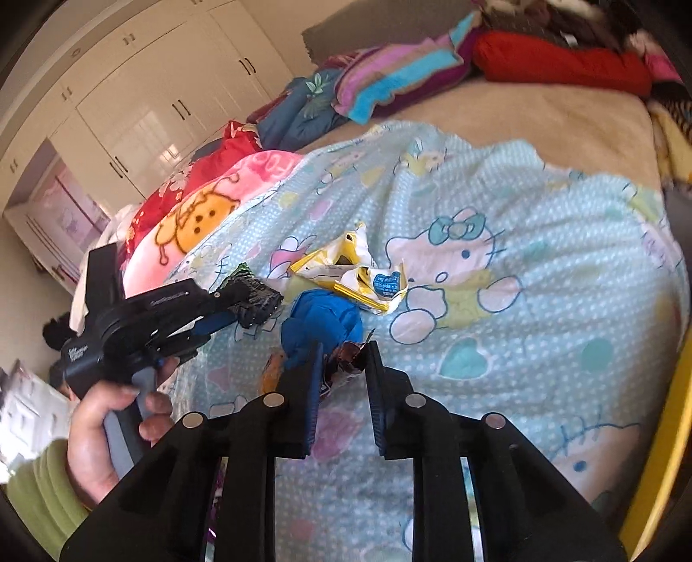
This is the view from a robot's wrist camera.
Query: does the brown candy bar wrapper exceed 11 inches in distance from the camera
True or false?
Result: False.
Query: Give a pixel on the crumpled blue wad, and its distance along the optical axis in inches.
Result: (322, 320), 6.6 inches
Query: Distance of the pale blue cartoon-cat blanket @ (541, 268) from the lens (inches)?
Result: 5.2
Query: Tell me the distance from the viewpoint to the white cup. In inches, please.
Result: White cup not visible.
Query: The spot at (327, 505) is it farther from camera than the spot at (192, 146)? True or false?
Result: False.
